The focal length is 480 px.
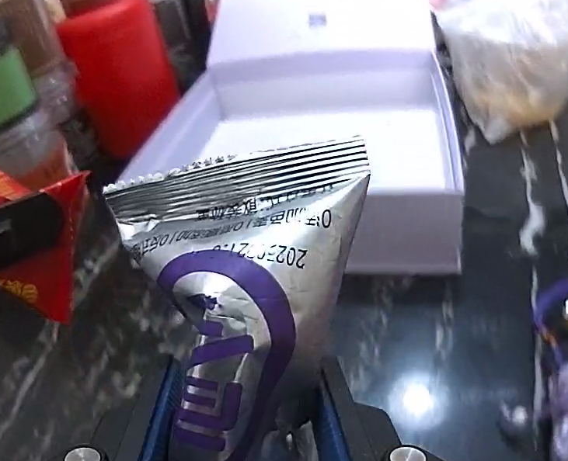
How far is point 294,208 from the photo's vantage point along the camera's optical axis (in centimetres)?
9.9

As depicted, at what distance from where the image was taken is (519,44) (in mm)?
323

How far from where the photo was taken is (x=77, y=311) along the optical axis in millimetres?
303

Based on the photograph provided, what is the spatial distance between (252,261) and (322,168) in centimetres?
2.6

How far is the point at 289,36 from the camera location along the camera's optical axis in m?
0.440

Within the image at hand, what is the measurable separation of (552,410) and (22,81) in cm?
39.0

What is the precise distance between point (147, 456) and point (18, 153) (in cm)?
30.8

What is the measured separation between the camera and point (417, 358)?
233 mm

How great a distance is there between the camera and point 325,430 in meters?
0.091

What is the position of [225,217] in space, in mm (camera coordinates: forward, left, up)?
(102, 12, 3)

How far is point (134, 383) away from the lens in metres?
0.250

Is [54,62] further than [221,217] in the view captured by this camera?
Yes

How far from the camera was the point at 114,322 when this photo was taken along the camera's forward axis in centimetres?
29.0

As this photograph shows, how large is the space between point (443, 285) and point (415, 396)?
0.076 meters

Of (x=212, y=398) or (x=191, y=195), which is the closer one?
(x=212, y=398)

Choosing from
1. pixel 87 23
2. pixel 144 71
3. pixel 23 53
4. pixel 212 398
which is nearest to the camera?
pixel 212 398

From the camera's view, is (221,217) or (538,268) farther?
(538,268)

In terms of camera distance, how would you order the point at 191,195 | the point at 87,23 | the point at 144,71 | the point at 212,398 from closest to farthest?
1. the point at 212,398
2. the point at 191,195
3. the point at 87,23
4. the point at 144,71

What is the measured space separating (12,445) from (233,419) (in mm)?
219

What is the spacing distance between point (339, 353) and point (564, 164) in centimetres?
24.4

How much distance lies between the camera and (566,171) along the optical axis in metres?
0.328

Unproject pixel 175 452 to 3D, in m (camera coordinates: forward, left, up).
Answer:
(0.085, 0.021, -0.044)

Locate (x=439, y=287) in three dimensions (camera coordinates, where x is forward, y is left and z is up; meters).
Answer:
(0.267, -0.091, -0.033)
